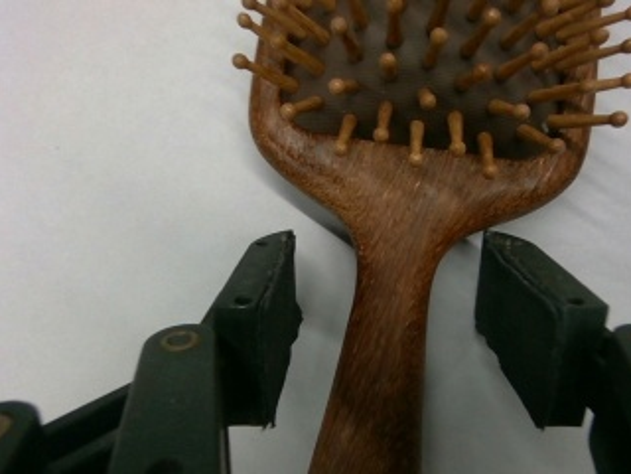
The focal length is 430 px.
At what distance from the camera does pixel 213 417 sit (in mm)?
53

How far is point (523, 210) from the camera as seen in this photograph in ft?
0.281

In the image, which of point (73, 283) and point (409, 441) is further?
point (73, 283)

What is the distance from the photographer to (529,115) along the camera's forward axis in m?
0.089

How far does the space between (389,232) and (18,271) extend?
10.1 cm

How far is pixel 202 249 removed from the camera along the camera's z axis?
0.386 feet

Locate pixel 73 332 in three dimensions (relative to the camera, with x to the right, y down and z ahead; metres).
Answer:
(-0.064, 0.025, 0.118)

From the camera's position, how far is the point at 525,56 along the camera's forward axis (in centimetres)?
7.8

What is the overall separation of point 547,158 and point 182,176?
92 mm

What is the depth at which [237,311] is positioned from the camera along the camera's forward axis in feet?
0.227

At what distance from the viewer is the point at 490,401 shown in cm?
10.4

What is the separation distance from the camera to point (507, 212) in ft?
0.283

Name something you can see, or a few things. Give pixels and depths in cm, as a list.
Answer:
- handle [381, 326]: 9.8 cm

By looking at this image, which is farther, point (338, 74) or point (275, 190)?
point (275, 190)

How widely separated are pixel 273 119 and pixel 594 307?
0.230 feet

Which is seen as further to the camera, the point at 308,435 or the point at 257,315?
the point at 308,435

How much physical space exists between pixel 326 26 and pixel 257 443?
0.324 feet

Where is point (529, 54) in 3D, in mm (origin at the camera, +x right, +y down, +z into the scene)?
(40, -34, 77)
